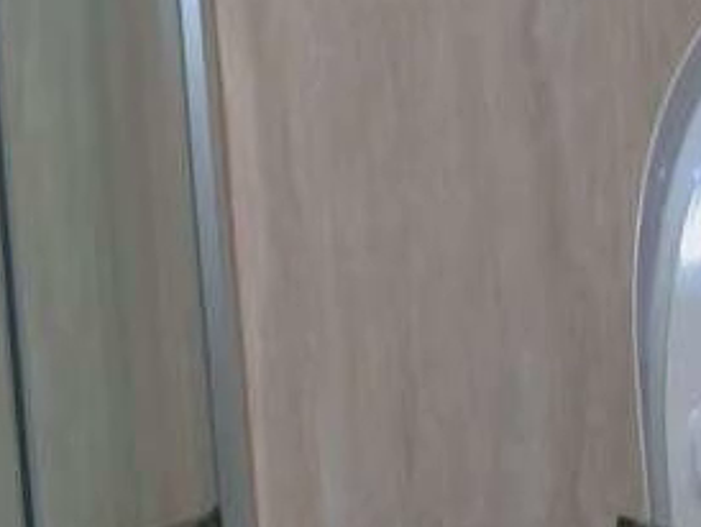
[request] How far away does the point at x=167, y=489 sit from the point where this was shot?
[reply] ~32.4 inches.
[request] Depth reading at the point at x=390, y=425?
[reply] ~35.9 inches.
[request] How far away from the viewer does the point at x=505, y=372 sit?
[reply] ~35.0 inches.
[request] Depth to the point at x=405, y=275, please.
[reply] ~36.1 inches.
[request] How far off is the point at x=154, y=402 from whoever took this picture?
[reply] ~31.4 inches.
[request] Along the viewing direction, how far away is the point at x=159, y=118?
[reply] ~35.1 inches.
